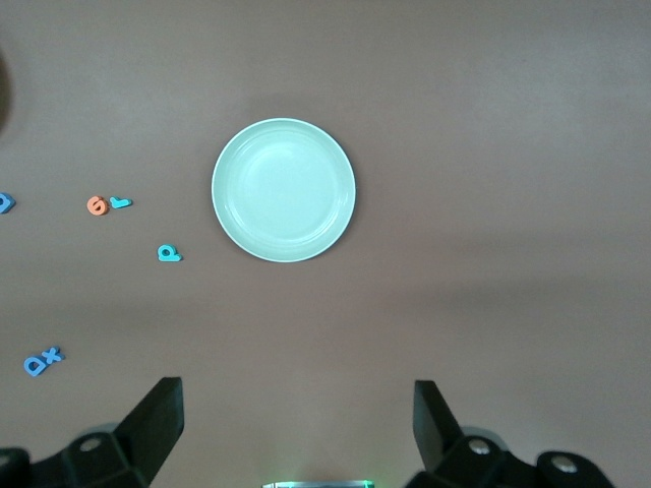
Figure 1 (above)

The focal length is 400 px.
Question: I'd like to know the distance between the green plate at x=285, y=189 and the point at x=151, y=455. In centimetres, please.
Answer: Approximately 46.3 cm

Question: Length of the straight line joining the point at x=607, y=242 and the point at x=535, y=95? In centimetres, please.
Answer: Approximately 24.8 cm

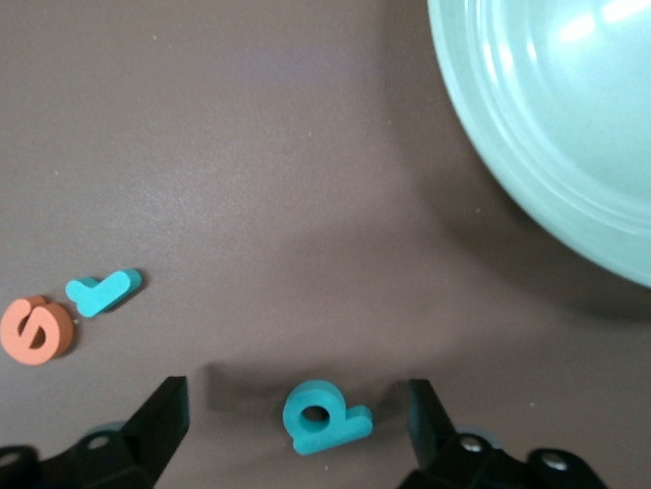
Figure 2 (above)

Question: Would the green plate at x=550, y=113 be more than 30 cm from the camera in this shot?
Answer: No

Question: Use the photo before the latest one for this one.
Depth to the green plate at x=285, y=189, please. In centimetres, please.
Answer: Approximately 56.2 cm

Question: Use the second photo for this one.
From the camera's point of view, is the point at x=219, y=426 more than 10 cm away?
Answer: Yes

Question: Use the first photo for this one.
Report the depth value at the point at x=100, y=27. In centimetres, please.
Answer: Approximately 51.7 cm

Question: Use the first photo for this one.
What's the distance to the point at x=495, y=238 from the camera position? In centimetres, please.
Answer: Approximately 58.4 cm

